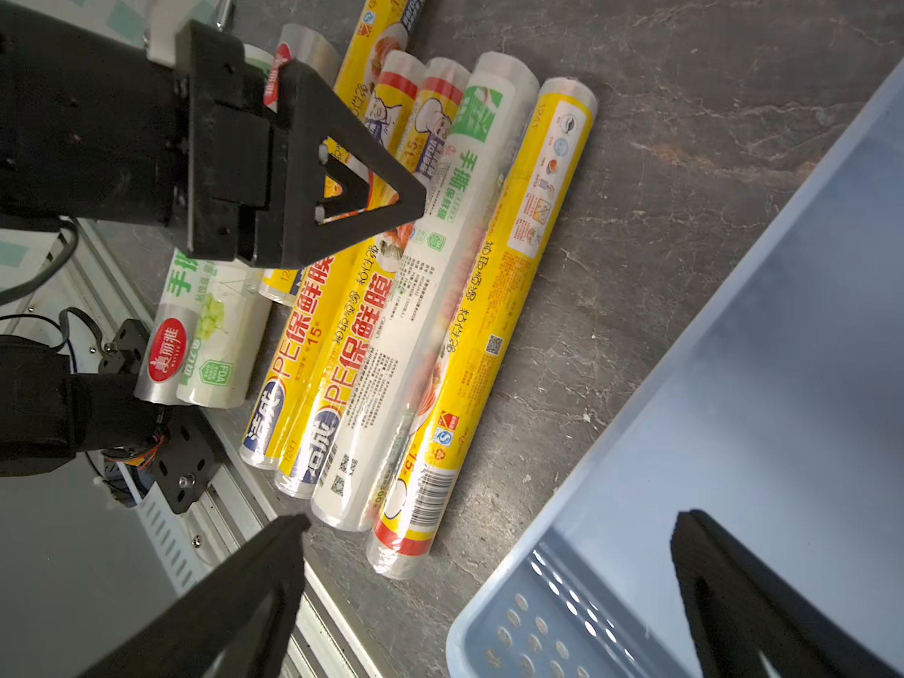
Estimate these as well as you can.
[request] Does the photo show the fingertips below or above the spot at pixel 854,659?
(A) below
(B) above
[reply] (B) above
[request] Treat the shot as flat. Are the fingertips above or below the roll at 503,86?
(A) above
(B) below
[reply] (B) below
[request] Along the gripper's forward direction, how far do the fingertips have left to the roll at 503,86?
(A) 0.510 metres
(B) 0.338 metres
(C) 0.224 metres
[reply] (C) 0.224 metres
